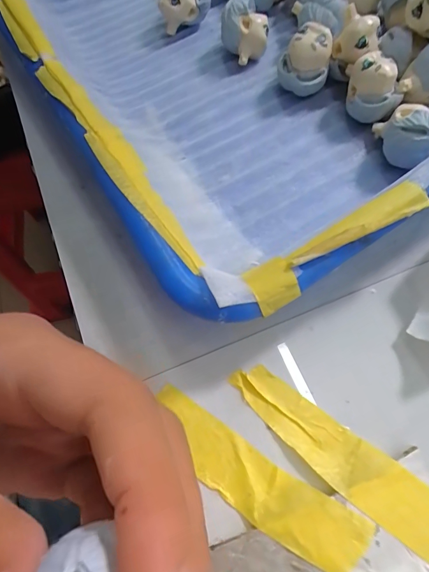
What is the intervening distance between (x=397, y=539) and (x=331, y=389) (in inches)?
1.93

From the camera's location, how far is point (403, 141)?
0.498 feet

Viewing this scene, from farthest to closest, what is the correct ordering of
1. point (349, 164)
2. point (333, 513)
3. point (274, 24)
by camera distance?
point (274, 24)
point (349, 164)
point (333, 513)

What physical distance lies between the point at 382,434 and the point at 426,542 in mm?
33

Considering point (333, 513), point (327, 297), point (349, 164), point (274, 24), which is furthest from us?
point (274, 24)

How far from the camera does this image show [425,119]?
14.6 cm

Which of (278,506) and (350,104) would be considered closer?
(278,506)

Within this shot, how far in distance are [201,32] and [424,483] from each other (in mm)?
243

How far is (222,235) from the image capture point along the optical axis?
15.5 centimetres

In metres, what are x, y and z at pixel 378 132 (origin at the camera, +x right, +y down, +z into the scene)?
(0.077, -0.072, 0.169)

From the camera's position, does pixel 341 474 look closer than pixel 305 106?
Yes

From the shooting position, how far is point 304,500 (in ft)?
0.387

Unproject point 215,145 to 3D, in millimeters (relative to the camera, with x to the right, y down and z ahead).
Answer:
(1, -68, 175)

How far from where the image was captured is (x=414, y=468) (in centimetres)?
12.0

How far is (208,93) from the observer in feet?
0.610

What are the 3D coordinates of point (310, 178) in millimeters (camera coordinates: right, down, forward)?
(44, -50, 167)

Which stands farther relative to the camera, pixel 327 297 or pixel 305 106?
pixel 305 106

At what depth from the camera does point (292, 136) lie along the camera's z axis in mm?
177

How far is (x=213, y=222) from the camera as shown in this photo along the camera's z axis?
0.515 ft

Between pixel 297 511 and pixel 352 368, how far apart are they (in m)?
0.054

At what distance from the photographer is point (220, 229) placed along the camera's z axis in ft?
0.513

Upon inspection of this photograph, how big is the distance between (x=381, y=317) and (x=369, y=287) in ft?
0.044

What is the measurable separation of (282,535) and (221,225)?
0.117 meters
